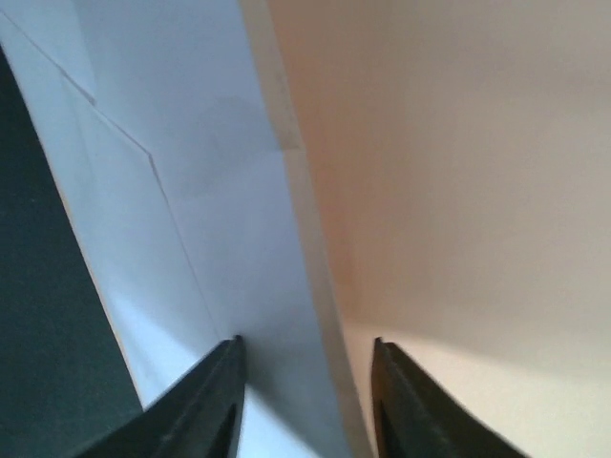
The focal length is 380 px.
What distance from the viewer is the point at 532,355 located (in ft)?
0.45

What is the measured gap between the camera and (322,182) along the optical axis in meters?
0.13

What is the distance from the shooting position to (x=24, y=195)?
0.437 ft

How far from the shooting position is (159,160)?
9.4cm

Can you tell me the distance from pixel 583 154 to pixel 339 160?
0.08m

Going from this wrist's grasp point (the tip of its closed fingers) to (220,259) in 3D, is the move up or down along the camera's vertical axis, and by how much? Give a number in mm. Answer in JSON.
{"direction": "up", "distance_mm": 26}

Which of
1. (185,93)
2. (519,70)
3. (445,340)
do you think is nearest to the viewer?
(185,93)

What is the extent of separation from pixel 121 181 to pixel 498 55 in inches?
4.64

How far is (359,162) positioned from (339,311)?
2.09 inches

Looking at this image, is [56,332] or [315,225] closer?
[315,225]

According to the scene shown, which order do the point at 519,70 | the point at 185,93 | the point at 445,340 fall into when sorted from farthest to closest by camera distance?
the point at 445,340 > the point at 519,70 > the point at 185,93

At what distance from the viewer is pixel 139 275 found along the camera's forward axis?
113 millimetres

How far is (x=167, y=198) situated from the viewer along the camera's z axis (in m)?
0.10

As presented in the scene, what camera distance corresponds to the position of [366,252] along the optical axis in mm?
131

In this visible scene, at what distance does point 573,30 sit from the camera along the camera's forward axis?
11.1 cm

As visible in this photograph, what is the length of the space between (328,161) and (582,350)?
0.12m

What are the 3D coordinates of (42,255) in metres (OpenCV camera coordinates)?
(-0.098, 0.009, 0.138)

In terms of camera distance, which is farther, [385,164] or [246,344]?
[385,164]

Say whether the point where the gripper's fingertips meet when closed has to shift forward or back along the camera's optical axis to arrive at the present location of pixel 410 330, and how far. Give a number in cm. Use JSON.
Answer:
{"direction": "forward", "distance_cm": 4.1}

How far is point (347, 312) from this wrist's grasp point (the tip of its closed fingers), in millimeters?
43

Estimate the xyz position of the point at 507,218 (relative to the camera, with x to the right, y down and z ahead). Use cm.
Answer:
(6.7, -0.5, 12.5)

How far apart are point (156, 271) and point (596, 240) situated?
0.14m

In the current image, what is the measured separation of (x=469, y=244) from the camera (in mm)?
128

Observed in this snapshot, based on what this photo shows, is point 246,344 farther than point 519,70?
No

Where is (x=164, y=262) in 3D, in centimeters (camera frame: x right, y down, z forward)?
(-3.9, 0.9, 10.4)

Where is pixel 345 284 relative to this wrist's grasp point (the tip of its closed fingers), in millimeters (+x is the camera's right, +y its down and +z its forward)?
(13, -14, 38)

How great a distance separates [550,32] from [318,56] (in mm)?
70
